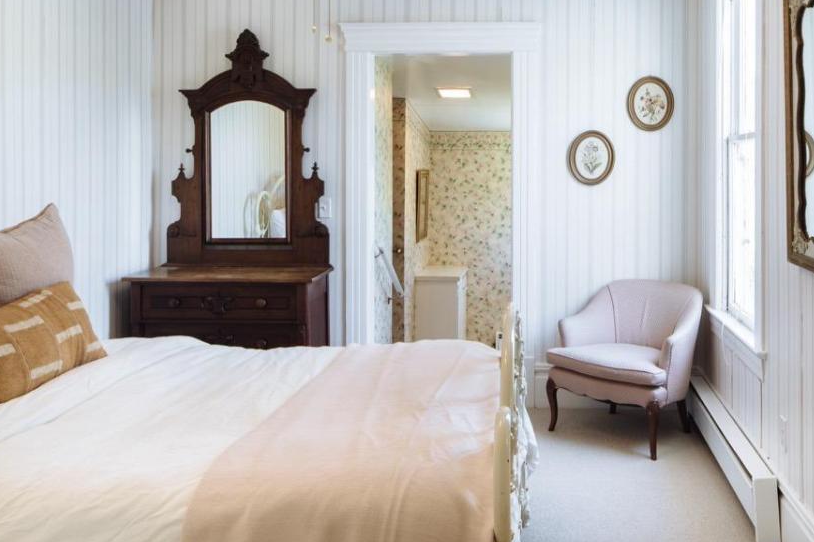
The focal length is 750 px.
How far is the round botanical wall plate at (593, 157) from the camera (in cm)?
423.4
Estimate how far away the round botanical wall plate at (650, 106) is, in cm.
421.5
